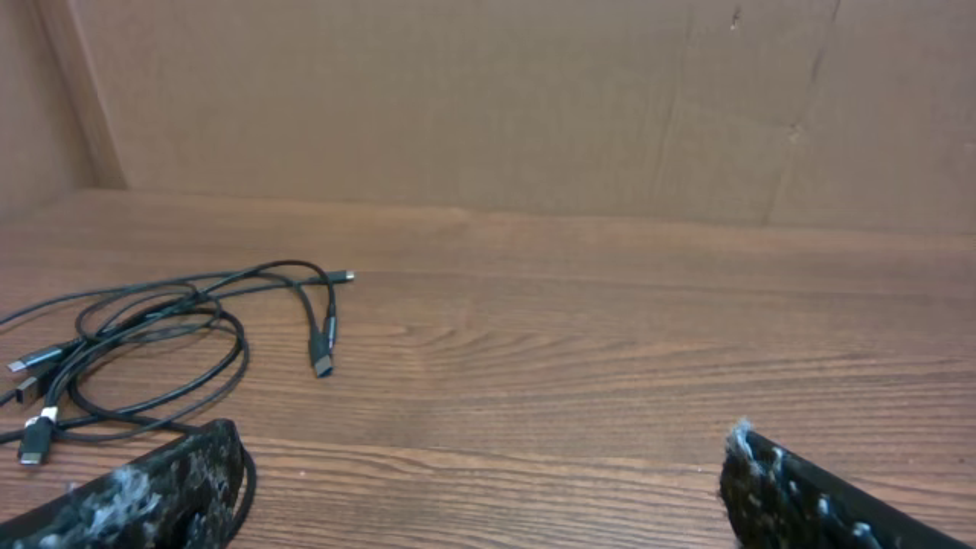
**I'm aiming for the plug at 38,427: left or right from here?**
Left, that's it.

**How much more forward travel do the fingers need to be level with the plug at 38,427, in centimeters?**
Still 14.6 centimeters.

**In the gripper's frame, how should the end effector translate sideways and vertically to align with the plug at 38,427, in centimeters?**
It's 26.2 centimeters left and 13.3 centimeters down.

